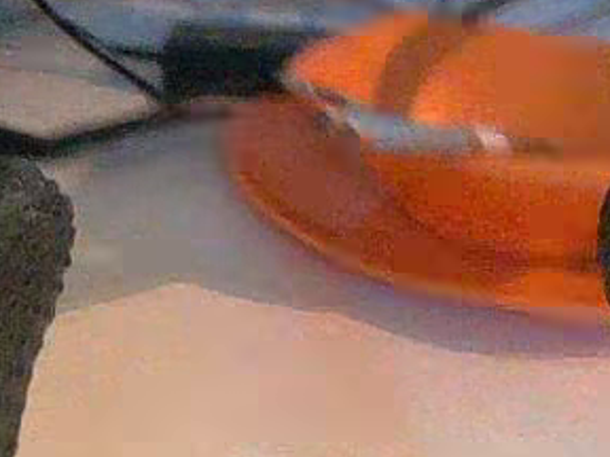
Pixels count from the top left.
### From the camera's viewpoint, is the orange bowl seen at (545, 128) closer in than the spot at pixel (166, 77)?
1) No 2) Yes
2

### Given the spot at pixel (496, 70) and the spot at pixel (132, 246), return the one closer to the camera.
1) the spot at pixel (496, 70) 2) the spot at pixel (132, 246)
2

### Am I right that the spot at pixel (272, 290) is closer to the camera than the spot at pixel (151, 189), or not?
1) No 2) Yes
2

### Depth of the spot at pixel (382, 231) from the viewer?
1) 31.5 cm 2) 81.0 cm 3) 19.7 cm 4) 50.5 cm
1

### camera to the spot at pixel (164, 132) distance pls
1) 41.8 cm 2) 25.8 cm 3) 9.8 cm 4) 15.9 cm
1

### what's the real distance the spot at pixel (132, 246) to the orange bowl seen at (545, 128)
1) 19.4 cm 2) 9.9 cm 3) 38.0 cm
1

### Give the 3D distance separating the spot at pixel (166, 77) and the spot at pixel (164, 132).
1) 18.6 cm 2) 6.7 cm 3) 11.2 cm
2

